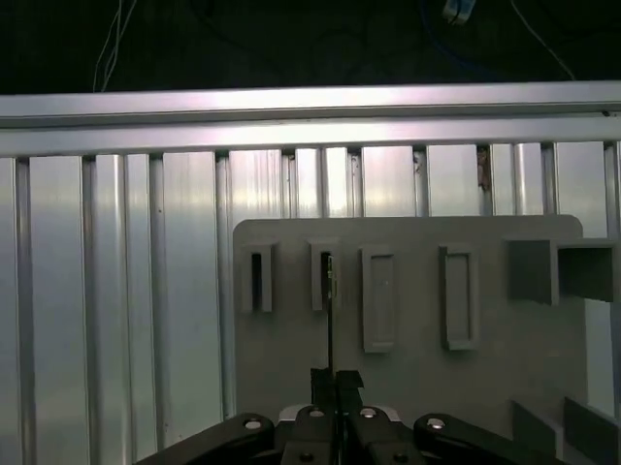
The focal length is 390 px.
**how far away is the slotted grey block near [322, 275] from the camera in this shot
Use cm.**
Its depth is about 20.6 centimetres.

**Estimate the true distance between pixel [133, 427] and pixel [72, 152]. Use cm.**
Straight line: 16.9 centimetres.

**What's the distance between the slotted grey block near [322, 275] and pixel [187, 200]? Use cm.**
Around 9.4 centimetres.

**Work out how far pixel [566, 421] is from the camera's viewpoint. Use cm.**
I'd estimate 22.0 centimetres.

